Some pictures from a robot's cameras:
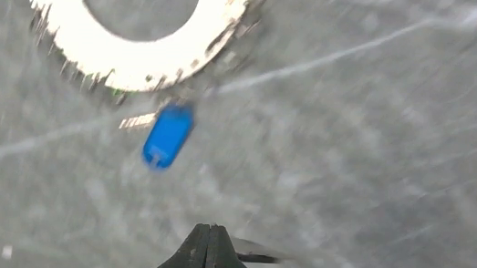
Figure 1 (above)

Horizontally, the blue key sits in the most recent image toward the left.
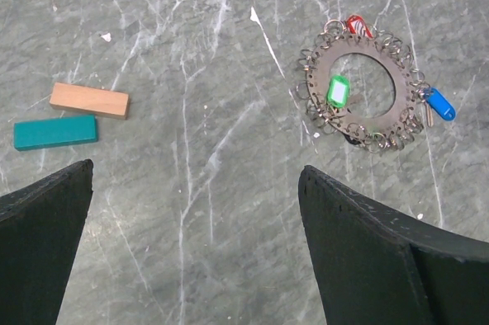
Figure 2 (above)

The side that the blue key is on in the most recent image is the right.
